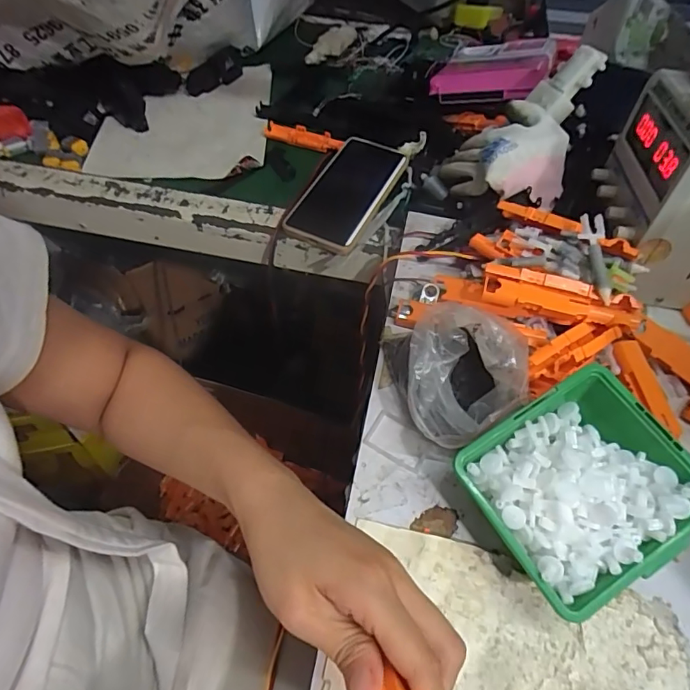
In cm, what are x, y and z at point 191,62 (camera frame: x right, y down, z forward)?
(-21.0, -38.7, 67.9)

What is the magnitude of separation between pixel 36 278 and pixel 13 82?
48.3 centimetres

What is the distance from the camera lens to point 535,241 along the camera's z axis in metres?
0.413

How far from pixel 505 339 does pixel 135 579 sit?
337 mm

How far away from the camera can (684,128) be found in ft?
1.162

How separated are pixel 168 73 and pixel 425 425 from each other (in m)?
0.587

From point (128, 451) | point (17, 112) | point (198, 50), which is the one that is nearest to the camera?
point (128, 451)

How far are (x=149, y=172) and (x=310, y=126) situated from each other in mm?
202

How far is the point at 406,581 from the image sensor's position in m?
0.239

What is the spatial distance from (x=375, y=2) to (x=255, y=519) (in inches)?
32.81

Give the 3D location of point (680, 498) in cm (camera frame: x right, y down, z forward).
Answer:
(19.7, 9.0, 29.2)

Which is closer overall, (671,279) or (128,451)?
(128,451)

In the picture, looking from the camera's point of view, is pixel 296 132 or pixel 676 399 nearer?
pixel 676 399

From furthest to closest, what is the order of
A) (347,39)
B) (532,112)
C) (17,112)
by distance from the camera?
1. (347,39)
2. (17,112)
3. (532,112)

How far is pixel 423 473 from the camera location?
13.86 inches

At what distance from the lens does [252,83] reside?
0.705 m

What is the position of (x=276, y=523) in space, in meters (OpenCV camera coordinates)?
(-0.035, 0.091, 0.252)

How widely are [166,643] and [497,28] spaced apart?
886 millimetres

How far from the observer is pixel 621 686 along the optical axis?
11.25 inches

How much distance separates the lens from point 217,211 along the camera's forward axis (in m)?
0.527

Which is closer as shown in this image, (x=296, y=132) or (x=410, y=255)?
(x=410, y=255)

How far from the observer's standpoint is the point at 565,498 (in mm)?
290

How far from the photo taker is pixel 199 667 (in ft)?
1.173
